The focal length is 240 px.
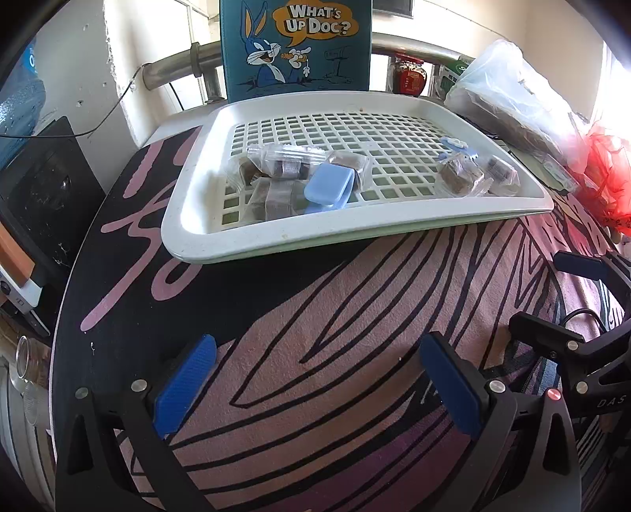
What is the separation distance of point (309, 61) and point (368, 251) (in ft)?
1.245

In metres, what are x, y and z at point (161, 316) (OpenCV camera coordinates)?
(-0.090, 0.030, 0.118)

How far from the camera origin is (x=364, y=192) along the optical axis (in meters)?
0.162

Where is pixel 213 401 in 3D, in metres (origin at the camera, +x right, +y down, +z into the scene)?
(-0.049, 0.064, 0.093)

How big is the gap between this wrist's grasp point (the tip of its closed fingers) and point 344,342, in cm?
2.3

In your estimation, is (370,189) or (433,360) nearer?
(433,360)

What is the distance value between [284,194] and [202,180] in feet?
0.225

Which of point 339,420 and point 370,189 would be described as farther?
point 370,189

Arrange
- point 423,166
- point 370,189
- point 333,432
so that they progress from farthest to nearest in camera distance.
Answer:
point 423,166, point 370,189, point 333,432

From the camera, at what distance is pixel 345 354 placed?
10.9cm

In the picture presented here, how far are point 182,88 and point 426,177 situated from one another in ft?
2.165

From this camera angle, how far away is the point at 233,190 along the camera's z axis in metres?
0.167

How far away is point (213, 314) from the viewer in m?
0.120

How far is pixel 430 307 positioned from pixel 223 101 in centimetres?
49.0

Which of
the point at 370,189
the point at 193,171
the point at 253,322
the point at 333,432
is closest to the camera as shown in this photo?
the point at 333,432

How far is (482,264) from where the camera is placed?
14.0 cm

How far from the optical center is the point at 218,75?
1.131 ft

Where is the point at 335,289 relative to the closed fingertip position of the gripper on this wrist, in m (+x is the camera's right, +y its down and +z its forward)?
(0.010, -0.021, 0.000)

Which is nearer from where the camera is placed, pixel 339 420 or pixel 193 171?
pixel 339 420

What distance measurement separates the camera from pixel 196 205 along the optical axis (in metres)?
0.134

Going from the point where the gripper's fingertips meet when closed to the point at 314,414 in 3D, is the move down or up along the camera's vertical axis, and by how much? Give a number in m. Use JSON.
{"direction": "down", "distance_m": 0.031}

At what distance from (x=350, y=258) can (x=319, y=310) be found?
3.8 cm

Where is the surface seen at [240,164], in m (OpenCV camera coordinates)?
(-0.051, -0.067, 0.147)

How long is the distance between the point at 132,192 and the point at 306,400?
10.01 inches

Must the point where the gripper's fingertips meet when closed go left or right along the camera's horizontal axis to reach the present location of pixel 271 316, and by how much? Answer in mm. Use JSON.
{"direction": "left", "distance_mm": 23}

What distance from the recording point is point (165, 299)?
0.124m

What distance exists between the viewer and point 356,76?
0.335 metres
